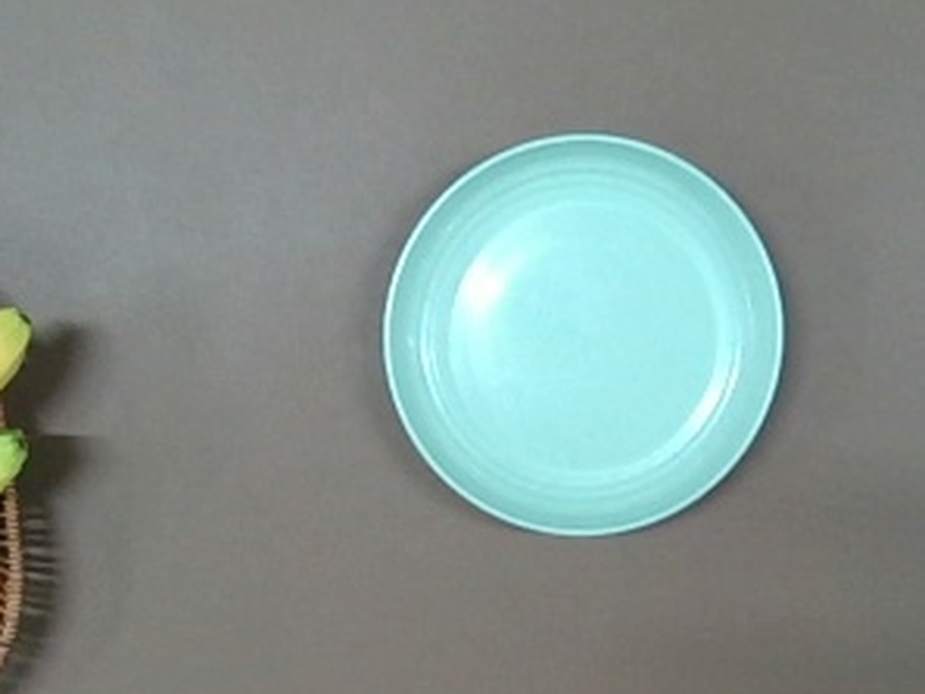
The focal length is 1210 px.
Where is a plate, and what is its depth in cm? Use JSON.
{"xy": [587, 309], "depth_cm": 62.0}
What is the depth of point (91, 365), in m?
0.642
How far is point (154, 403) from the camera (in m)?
0.643
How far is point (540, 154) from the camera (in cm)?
59.6
